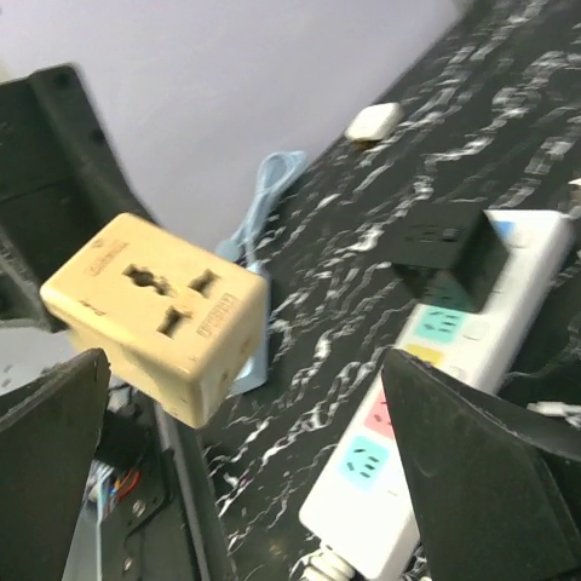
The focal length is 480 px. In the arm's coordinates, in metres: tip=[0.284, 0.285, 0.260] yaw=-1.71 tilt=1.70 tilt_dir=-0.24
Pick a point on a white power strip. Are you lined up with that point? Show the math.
White power strip: at (357, 508)
Where the gripper would land, going straight down: (511, 577)
Offset right in the picture ≈ -0.074 m
Offset up in the picture ≈ 0.052 m
Picture right, in the arm's axes = (cos(yaw), sin(yaw)) = (cos(-1.71), sin(-1.71)) = (-0.139, -0.990)
Picture up, in the arm's axes = (-sin(yaw), cos(yaw)) = (0.990, -0.139)
Move = offset right × picture right + offset up × picture up = -0.074 × (-0.139, -0.990) + 0.052 × (0.990, -0.139) = (0.062, 0.066) m
New position = tip + move = (0.284, 0.285) + (0.062, 0.066) = (0.346, 0.351) m
Length of the move = √(0.062² + 0.066²) = 0.091 m
Lined up (within 0.02 m)? 0.091 ≥ 0.02, so no
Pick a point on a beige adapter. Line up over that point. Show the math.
Beige adapter: at (174, 314)
Where the gripper would land, going straight down: (511, 577)
Offset right in the picture ≈ -0.014 m
Offset up in the picture ≈ 0.014 m
Picture right, in the arm's axes = (cos(yaw), sin(yaw)) = (cos(-1.71), sin(-1.71)) = (-0.139, -0.990)
Picture up, in the arm's axes = (-sin(yaw), cos(yaw)) = (0.990, -0.139)
Move = offset right × picture right + offset up × picture up = -0.014 × (-0.139, -0.990) + 0.014 × (0.990, -0.139) = (0.016, 0.012) m
New position = tip + move = (0.284, 0.285) + (0.016, 0.012) = (0.300, 0.297) m
Length of the move = √(0.016² + 0.012²) = 0.02000 m
Lined up before moving (within 0.02 m)? 0.02000 ≥ 0.02, so no
